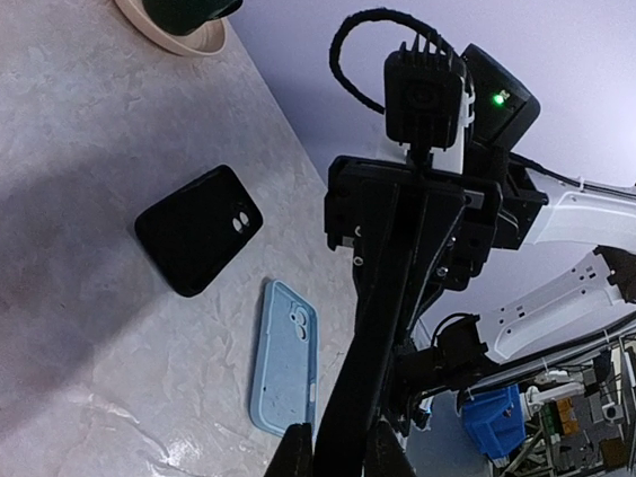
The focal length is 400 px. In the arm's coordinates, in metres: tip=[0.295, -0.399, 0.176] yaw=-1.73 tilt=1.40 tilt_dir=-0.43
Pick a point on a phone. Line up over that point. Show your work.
Phone: pixel (359, 376)
Going straight down, the gripper lands at: (71, 462)
Offset right in the image: about -0.004 m
Offset up in the image: about 0.014 m
Image right, in the arm's axes = (cos(yaw), sin(yaw)) = (cos(-1.73), sin(-1.73)) = (-0.159, -0.987)
Image up, in the arm's axes = (-sin(yaw), cos(yaw)) = (0.987, -0.159)
Move = offset right * image right + offset up * image up = -0.004 * (-0.159, -0.987) + 0.014 * (0.987, -0.159) = (0.014, 0.002) m
Target = tip + move = (0.295, -0.399) + (0.014, 0.002) = (0.309, -0.397) m
Length of the move = sqrt(0.014^2 + 0.002^2) = 0.014 m
Lined up before moving (within 0.02 m)? 0.014 < 0.02, so yes
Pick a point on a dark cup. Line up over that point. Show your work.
Dark cup: pixel (171, 8)
Going straight down, the gripper lands at: (71, 462)
Offset right in the image: about -0.122 m (measured in the arm's xy plane; from this camera angle, the point appears right of the landing spot)
Offset up in the image: about 0.404 m
Image right, in the arm's axes = (cos(yaw), sin(yaw)) = (cos(-1.73), sin(-1.73)) = (-0.159, -0.987)
Image up, in the arm's axes = (-sin(yaw), cos(yaw)) = (0.987, -0.159)
Move = offset right * image right + offset up * image up = -0.122 * (-0.159, -0.987) + 0.404 * (0.987, -0.159) = (0.418, 0.056) m
Target = tip + move = (0.295, -0.399) + (0.418, 0.056) = (0.713, -0.343) m
Length of the move = sqrt(0.418^2 + 0.056^2) = 0.422 m
Lined up before moving (within 0.02 m)? 0.422 >= 0.02, so no
